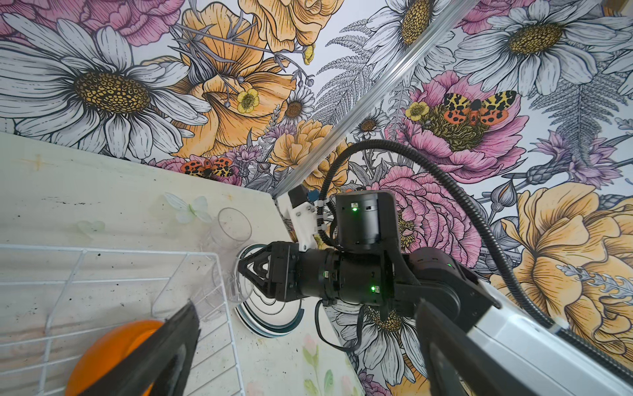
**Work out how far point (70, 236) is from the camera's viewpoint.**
Its depth is about 33.7 cm.

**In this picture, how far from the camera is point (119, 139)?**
That's 47.5 cm.

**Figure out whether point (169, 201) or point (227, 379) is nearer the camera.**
I'd say point (227, 379).

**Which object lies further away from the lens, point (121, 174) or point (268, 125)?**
Point (268, 125).

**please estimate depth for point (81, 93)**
38.8 cm or so.

